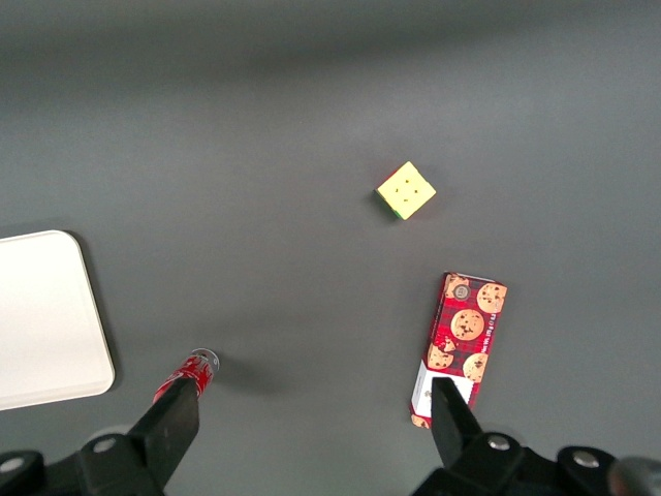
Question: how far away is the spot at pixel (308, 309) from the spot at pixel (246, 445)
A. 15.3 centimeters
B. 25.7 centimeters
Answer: B

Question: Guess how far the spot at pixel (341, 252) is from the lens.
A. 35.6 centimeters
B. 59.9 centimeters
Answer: B

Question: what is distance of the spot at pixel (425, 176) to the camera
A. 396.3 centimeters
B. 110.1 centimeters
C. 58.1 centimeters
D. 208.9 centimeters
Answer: C

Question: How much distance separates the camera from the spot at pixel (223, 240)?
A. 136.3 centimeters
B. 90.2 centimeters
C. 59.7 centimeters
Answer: C

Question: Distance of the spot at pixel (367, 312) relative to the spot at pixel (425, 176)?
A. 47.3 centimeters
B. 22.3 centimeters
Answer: B

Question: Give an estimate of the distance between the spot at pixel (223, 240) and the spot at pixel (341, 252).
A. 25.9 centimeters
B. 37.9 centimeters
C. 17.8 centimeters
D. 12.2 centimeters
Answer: C

